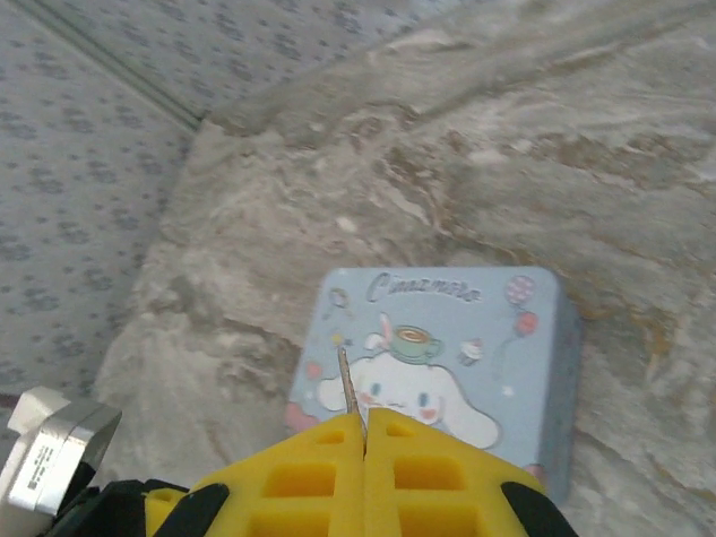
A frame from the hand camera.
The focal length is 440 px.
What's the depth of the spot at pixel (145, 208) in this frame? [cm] 79.4 centimetres
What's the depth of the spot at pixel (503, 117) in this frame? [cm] 39.5 centimetres
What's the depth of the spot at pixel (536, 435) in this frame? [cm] 21.2 centimetres
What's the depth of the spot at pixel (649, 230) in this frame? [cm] 28.6 centimetres
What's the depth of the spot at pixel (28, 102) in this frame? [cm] 66.6 centimetres
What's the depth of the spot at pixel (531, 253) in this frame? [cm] 33.0 centimetres
